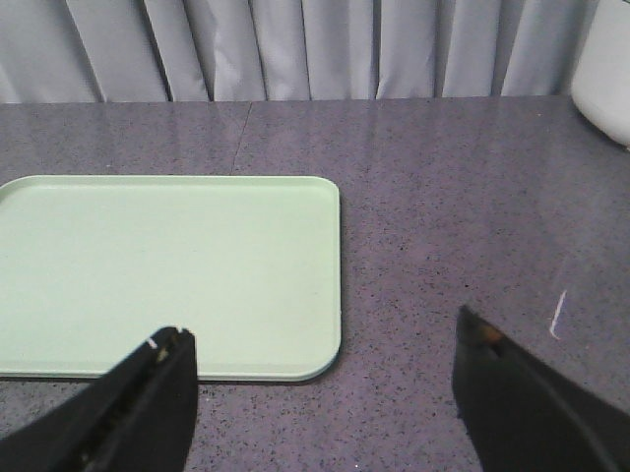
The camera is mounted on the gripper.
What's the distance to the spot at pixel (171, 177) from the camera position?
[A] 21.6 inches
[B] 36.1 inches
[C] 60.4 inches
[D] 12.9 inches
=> [A]
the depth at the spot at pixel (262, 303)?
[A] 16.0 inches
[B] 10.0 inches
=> [A]
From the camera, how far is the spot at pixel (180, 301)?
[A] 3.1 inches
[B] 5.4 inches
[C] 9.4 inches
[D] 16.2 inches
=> [D]
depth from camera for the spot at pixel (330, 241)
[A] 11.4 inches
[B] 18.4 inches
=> [B]
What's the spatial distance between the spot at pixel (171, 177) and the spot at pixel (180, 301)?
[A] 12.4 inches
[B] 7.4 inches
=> [B]
